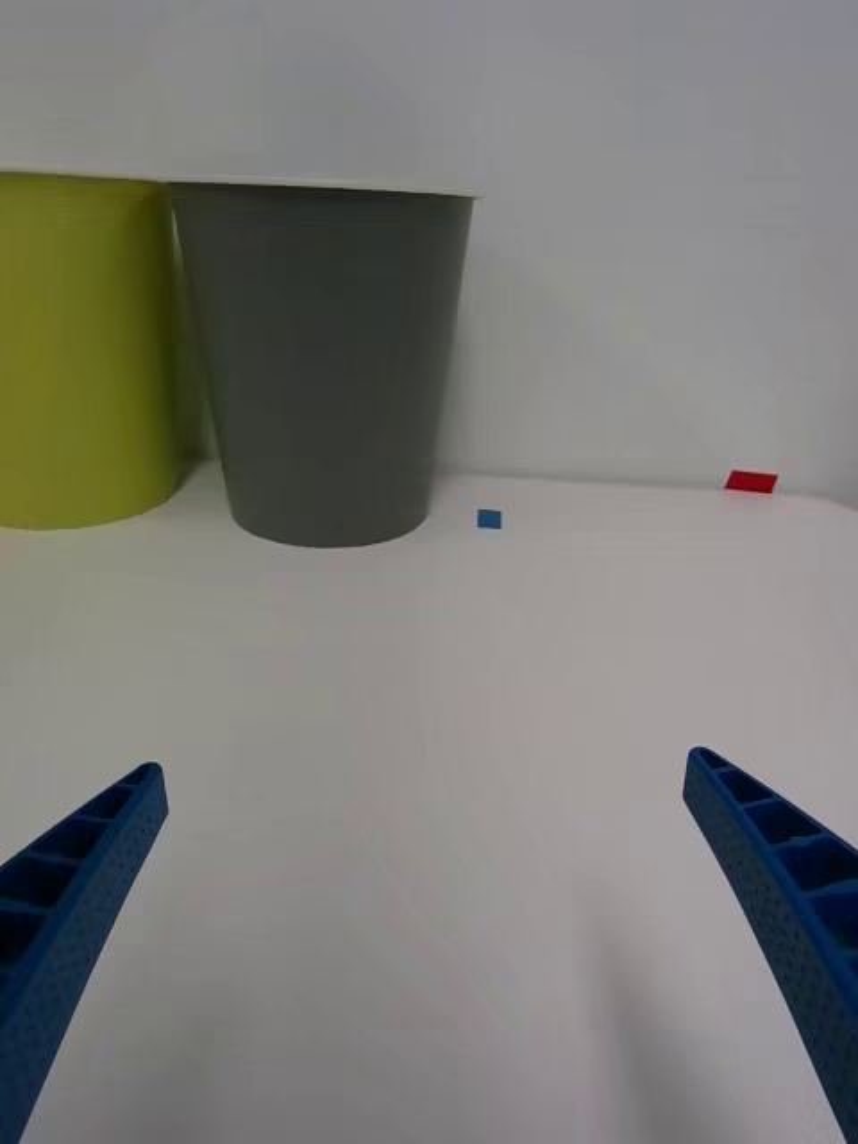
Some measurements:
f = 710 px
the gray bin measured width: 6.4 in
the gray bin depth value: 16.9 in
